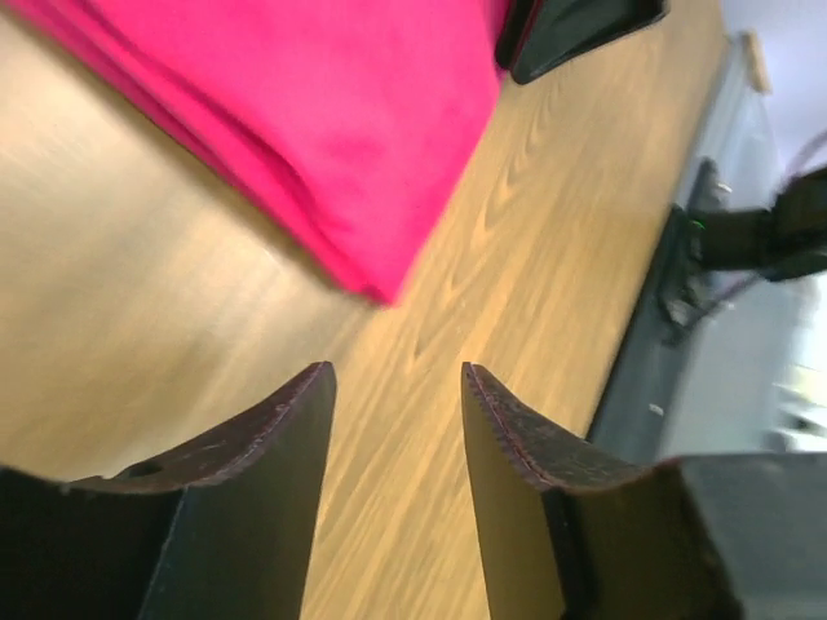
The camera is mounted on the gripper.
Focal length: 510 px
Q: how far do I still have to push forward to be even with the shirt at (299,103)
A: 11.0 cm
Q: left or right to line up w/ the shirt at (299,103)?
A: left
